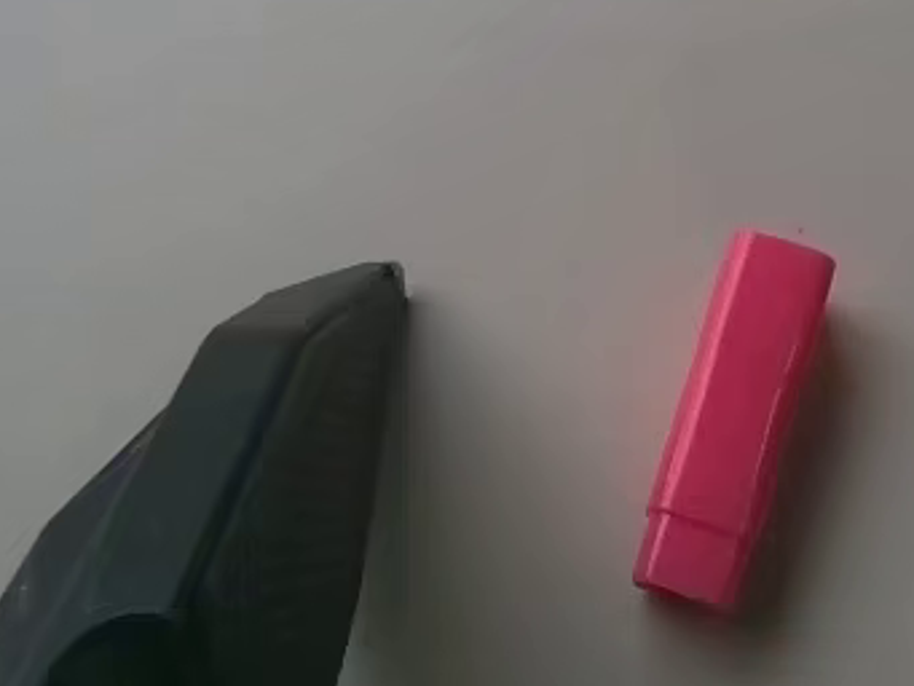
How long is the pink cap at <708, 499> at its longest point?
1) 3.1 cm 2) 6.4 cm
1
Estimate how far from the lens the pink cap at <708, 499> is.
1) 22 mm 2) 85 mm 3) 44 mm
2
